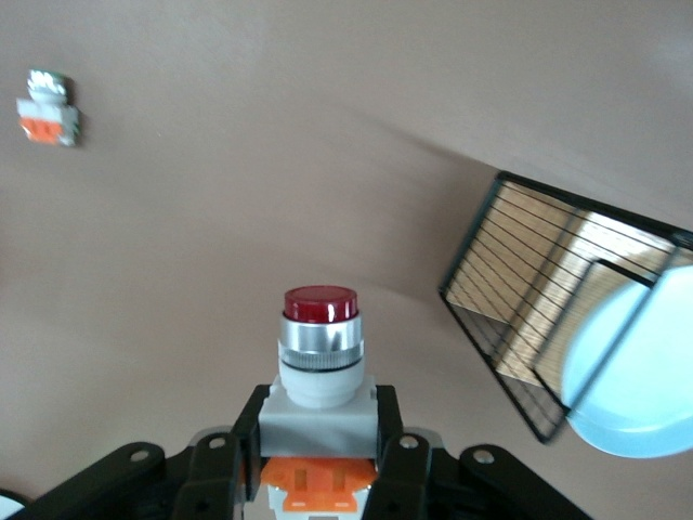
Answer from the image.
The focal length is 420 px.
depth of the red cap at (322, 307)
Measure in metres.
approximately 0.127 metres

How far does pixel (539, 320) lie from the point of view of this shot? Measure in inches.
approximately 13.1 inches

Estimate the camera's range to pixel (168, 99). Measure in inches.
approximately 16.2 inches

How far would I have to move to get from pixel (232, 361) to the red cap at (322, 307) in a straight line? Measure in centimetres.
approximately 42.7 centimetres

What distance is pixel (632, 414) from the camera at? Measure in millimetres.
approximately 381 millimetres

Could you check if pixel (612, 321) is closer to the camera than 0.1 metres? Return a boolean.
false

